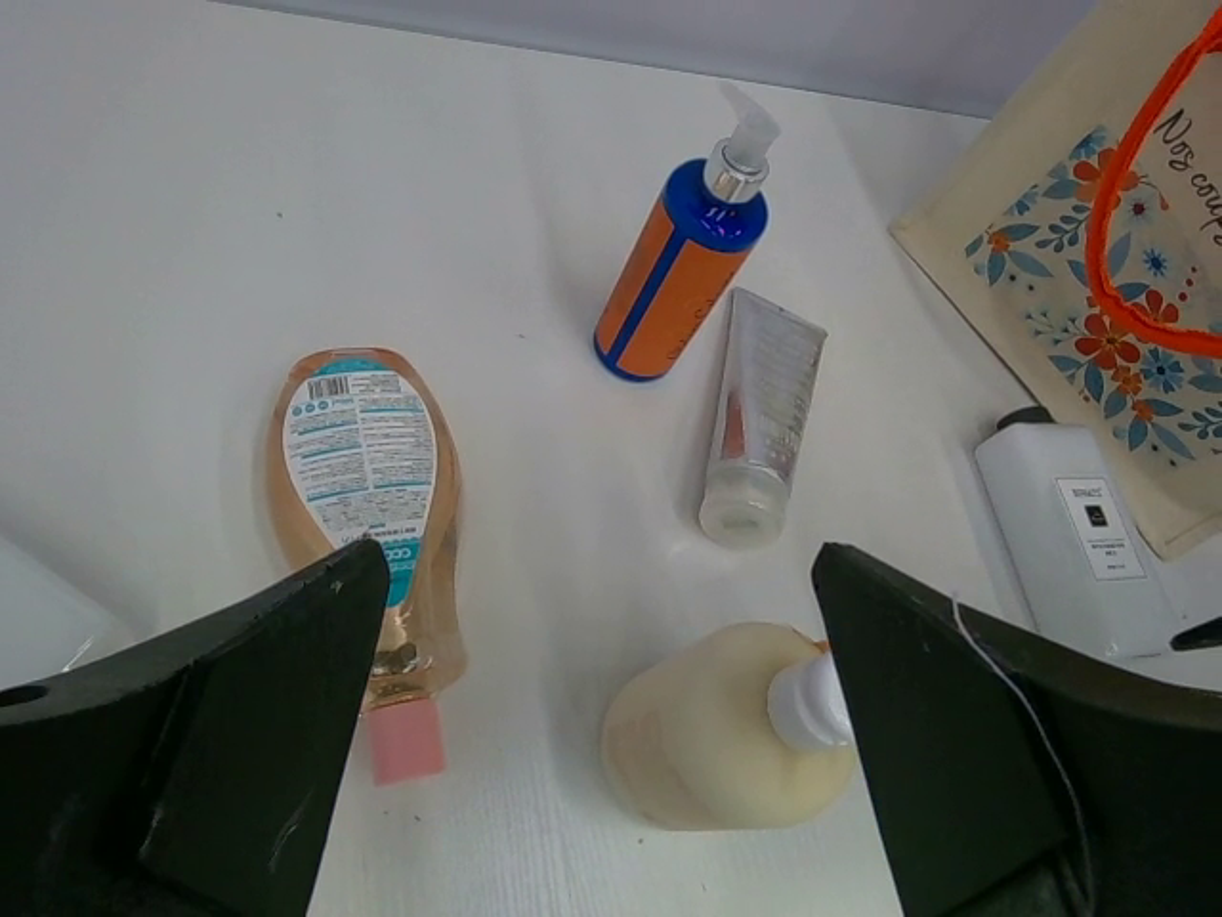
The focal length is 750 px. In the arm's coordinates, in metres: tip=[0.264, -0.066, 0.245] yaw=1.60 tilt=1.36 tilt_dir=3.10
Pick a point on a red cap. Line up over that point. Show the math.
Red cap: at (405, 730)
Spot straight below the gripper: (453, 731)
Gap right in the picture ~ -0.024 m
Gap up in the picture ~ -0.006 m
Picture right, in the arm's axes = (cos(yaw), sin(yaw)) = (cos(1.60), sin(1.60)) = (-0.029, 1.000)
Picture up, in the arm's axes = (-sin(yaw), cos(yaw)) = (-1.000, -0.029)
Move = gap right * picture right + gap up * picture up = -0.024 * (-0.029, 1.000) + (-0.006) * (-1.000, -0.029) = (0.007, -0.024) m
Goal = tip + move = (0.264, -0.066) + (0.007, -0.024) = (0.271, -0.090) m
Length of the move = sqrt(0.007**2 + (-0.024)**2) = 0.025 m
Lined up before moving (within 0.02 m)? 0.025 >= 0.02, so no
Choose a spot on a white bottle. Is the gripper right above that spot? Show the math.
White bottle: at (728, 736)
Spot straight below the gripper: (453, 731)
Gap right in the picture ~ 0.084 m
Gap up in the picture ~ -0.013 m
Picture right, in the arm's axes = (cos(yaw), sin(yaw)) = (cos(1.60), sin(1.60)) = (-0.029, 1.000)
Picture up, in the arm's axes = (-sin(yaw), cos(yaw)) = (-1.000, -0.029)
Move = gap right * picture right + gap up * picture up = 0.084 * (-0.029, 1.000) + (-0.013) * (-1.000, -0.029) = (0.011, 0.084) m
Goal = tip + move = (0.264, -0.066) + (0.011, 0.084) = (0.275, 0.018) m
Length of the move = sqrt(0.011**2 + 0.084**2) = 0.085 m
Lined up (within 0.02 m)? 0.085 >= 0.02, so no
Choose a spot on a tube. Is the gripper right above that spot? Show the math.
Tube: at (774, 348)
Spot straight below the gripper: (453, 731)
Gap right in the picture ~ 0.185 m
Gap up in the picture ~ 0.253 m
Picture right, in the arm's axes = (cos(yaw), sin(yaw)) = (cos(1.60), sin(1.60)) = (-0.029, 1.000)
Picture up, in the arm's axes = (-sin(yaw), cos(yaw)) = (-1.000, -0.029)
Move = gap right * picture right + gap up * picture up = 0.185 * (-0.029, 1.000) + 0.253 * (-1.000, -0.029) = (-0.258, 0.178) m
Goal = tip + move = (0.264, -0.066) + (-0.258, 0.178) = (0.006, 0.112) m
Length of the move = sqrt((-0.258)**2 + 0.178**2) = 0.313 m
Lined up (within 0.02 m)? 0.313 >= 0.02, so no
